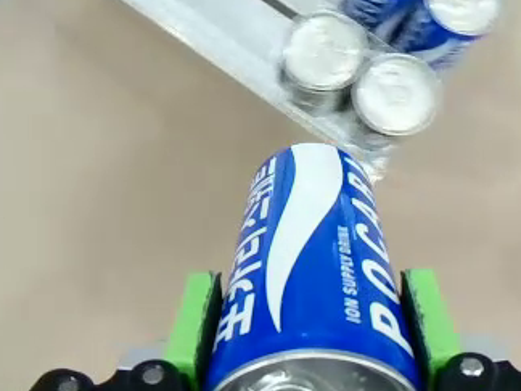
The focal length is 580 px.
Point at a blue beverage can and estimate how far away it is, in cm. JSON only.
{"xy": [314, 383], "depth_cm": 10.4}
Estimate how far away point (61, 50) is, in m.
0.479
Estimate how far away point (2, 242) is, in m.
0.453
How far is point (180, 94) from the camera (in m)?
0.477
